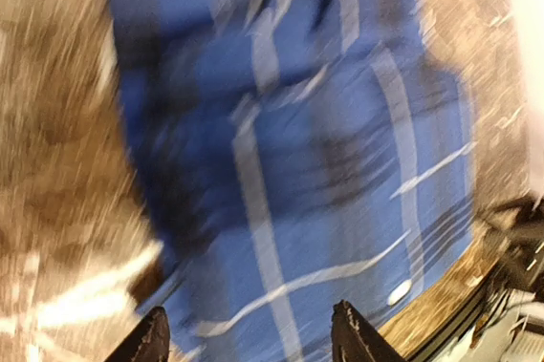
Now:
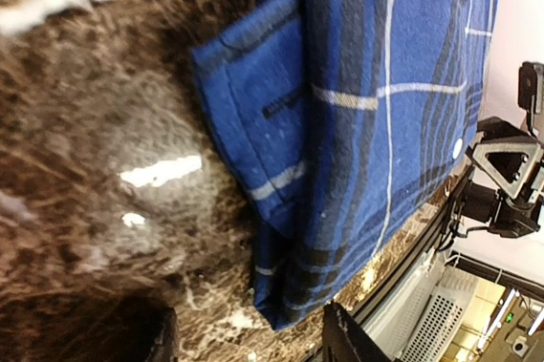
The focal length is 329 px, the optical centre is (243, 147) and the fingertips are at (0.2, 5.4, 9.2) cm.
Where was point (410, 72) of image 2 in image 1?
[308, 267]
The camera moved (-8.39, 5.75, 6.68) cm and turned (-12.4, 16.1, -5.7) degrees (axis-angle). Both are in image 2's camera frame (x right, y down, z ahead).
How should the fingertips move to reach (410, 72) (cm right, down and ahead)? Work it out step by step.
Match in image 1: (308, 267)
Lens distortion: large, but it has little effect on this depth
Corrected for the turn = (308, 267) rotated by (12.4, -16.1, 5.7) degrees = (205, 191)
Shift in x = 205 − 410 = -205 px
Pixels from centre = 205 − 243 = -38 px
Depth = (focal length × move right − pixels from centre × move ahead) ÷ shift = (329 × (-8.39) − (-38) × 6.68) ÷ (-205) = (-2760.31 − (-253.84)) ÷ (-205) = -2506.47 ÷ (-205) = 12.2 cm
Right of the camera ≈ 6.9 cm
Down from the camera ≈ -3.1 cm
From the fingertips = (right, down, depth) − fingertips = (6.9, -3.1, 12.2) − (0.2, 5.4, 9.2) = (6.7, -8.5, 3.0) cm
Between the fingers? no
